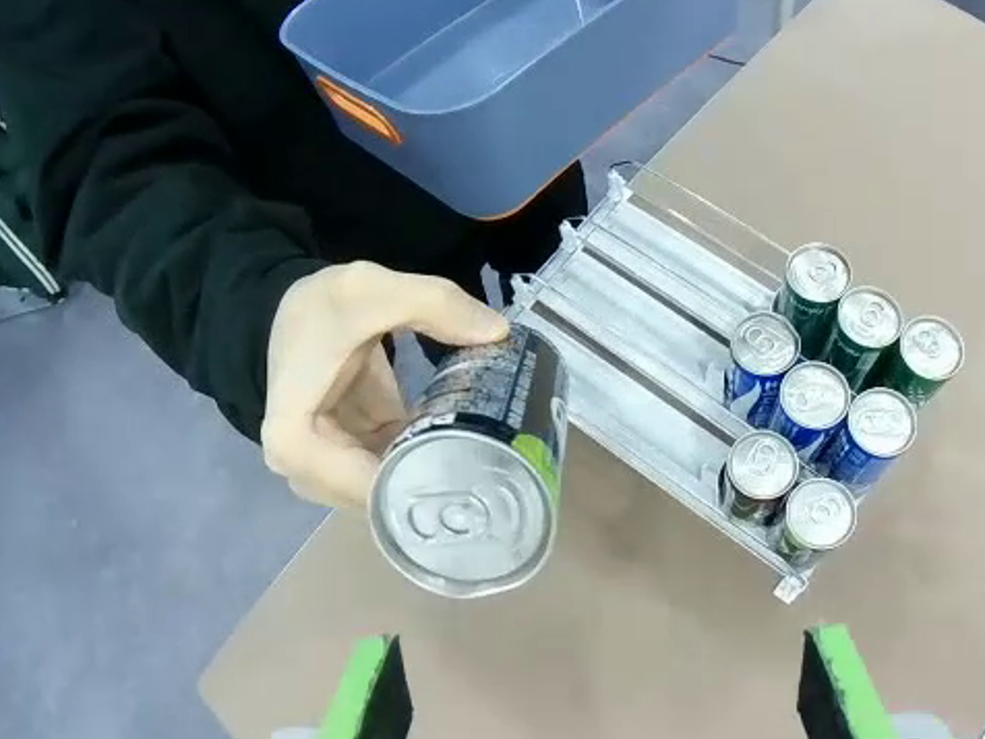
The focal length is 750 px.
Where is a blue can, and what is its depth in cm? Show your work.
Pixel: (764, 344)
Edges: (730, 355), (784, 378)
Size in the image = sqrt((784 - 730)^2 + (378 - 355)^2) = 59 px
Actual size ≈ 4.3 cm
Distance from the camera = focal length * actual size / size in the image = 750 * 4.3 / 59 = 54.7 cm
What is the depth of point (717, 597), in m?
0.62
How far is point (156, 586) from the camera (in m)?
1.58
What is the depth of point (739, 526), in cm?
61.4
